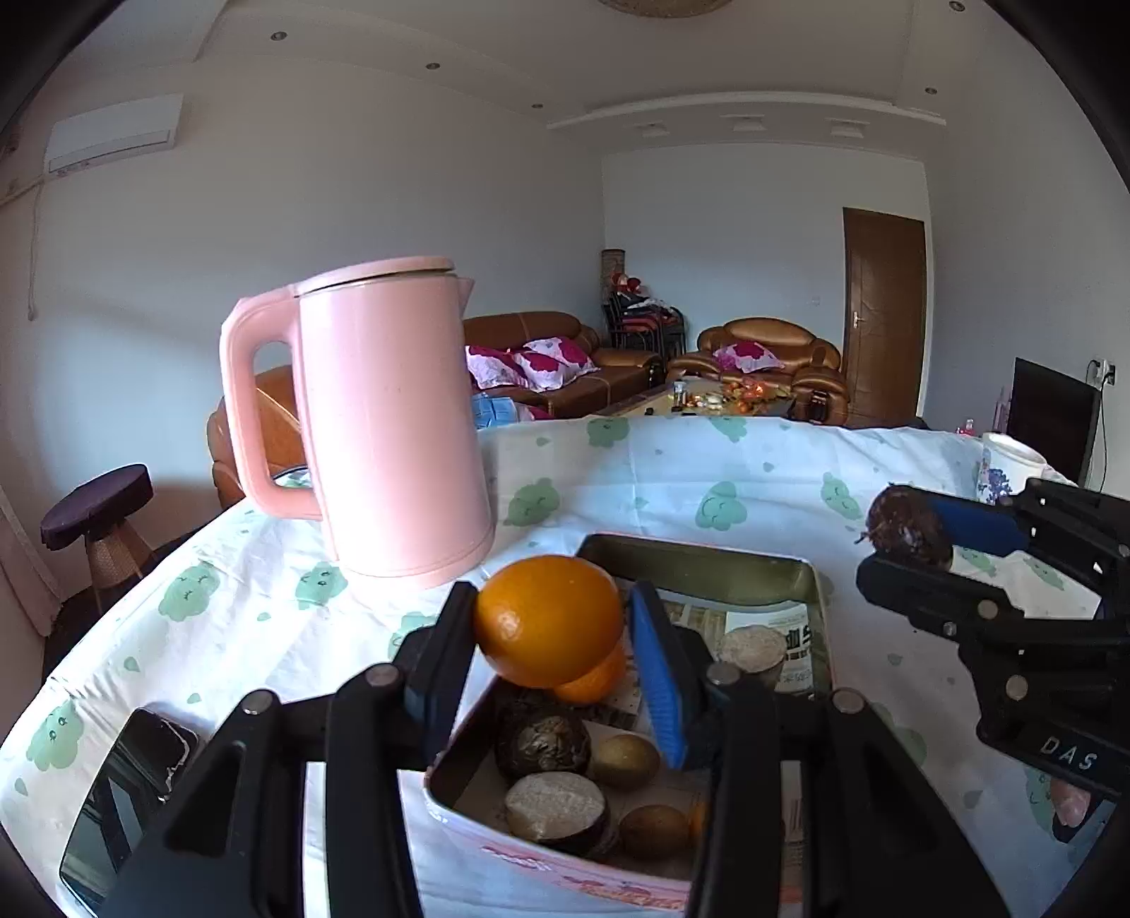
Who is nearer to the camera, the orange at column 547, row 616 or the pink kettle? Reply in plain English. -> The orange.
Before the grasp: does the orange at column 547, row 616 fit within a 1.9cm grip aperture? Answer yes or no. -> No.
